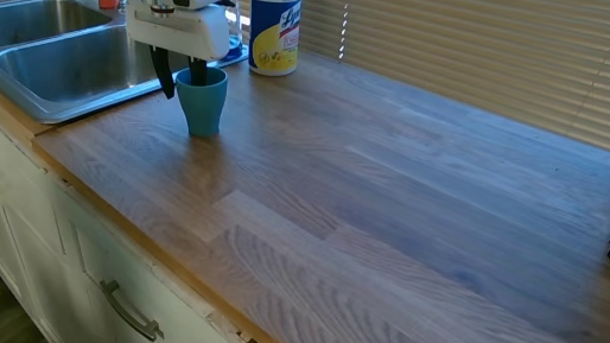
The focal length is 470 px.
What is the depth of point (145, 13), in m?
0.735
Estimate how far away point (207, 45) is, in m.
0.671
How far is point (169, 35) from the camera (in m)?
0.716
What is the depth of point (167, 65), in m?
0.789
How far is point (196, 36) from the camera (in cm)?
67.7
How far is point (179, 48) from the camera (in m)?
0.713
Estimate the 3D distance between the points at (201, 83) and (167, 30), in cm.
9.5
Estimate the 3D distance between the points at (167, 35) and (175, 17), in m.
0.035
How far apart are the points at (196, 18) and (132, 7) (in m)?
0.152
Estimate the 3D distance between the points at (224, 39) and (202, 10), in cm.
5.3
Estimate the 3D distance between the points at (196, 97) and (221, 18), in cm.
14.4
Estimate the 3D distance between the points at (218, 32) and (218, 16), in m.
0.023
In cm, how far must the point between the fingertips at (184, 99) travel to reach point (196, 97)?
4.7
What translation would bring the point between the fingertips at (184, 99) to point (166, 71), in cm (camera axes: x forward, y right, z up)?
-0.2, -3.0, 4.6
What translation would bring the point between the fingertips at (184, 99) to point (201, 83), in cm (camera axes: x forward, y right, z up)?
-5.7, 3.3, 1.9
